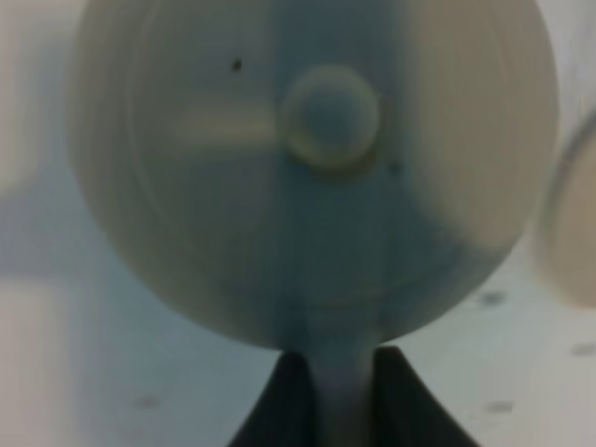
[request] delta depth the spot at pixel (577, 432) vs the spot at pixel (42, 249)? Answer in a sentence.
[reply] From the camera, the spot at pixel (577, 432) is more distant than the spot at pixel (42, 249) by 229 millimeters.
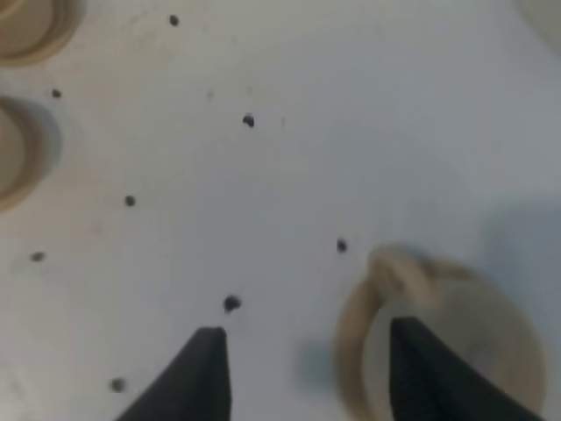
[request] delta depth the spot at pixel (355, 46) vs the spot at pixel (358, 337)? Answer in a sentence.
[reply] From the camera, the spot at pixel (355, 46) is more distant than the spot at pixel (358, 337) by 47 millimeters.
